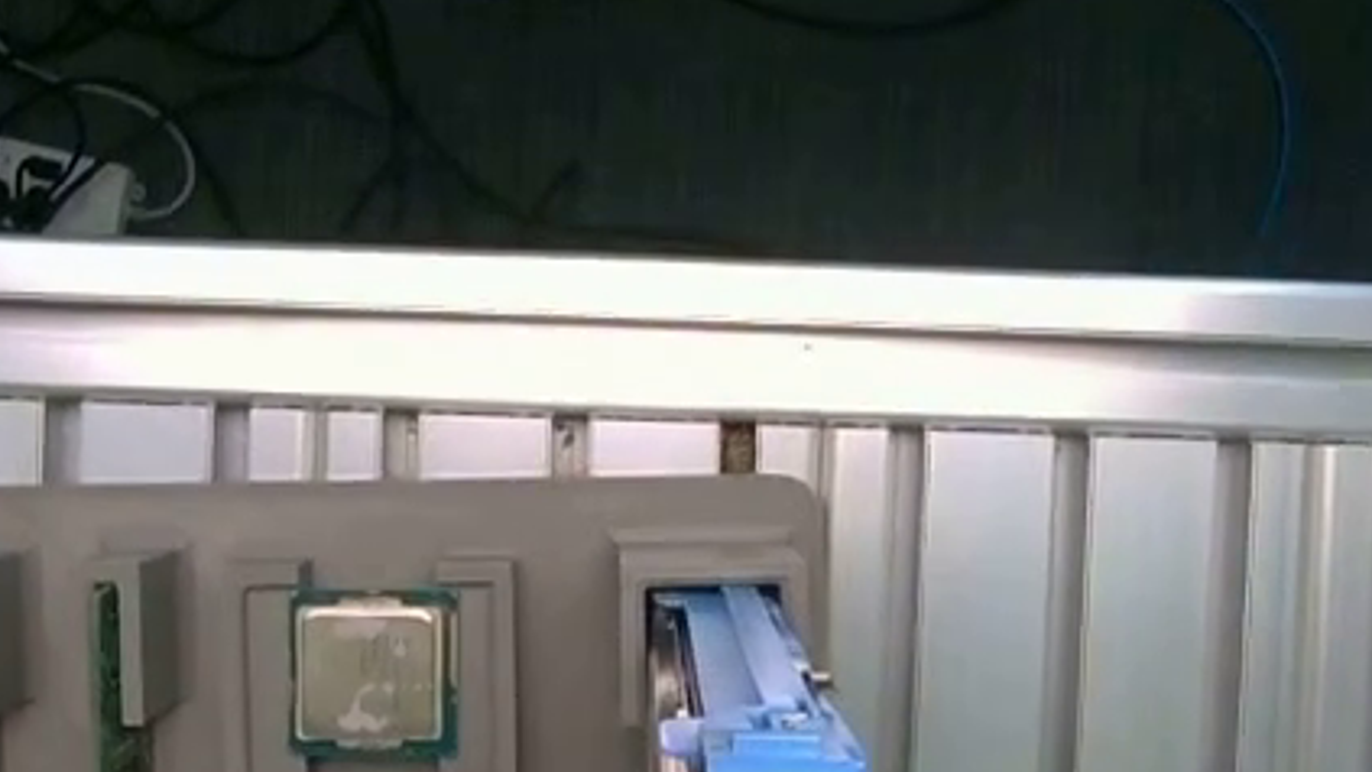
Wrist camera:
> With x increasing to the right across the image, is the x-coordinate of the disk at (x=747, y=689) less than that of the CPU chip at (x=374, y=673)?
no
> Cutting a strip off one side of this photo to lose the CPU chip at (x=374, y=673) but keep the disk at (x=747, y=689), which side should I cut, left or right?
left
> Towing the CPU chip at (x=374, y=673) and the disk at (x=747, y=689) away from the lens together, is the disk at (x=747, y=689) the trailing one?
yes
> Is the sign of range_to(the disk at (x=747, y=689)) minus range_to(the CPU chip at (x=374, y=673)) negative or positive?
negative
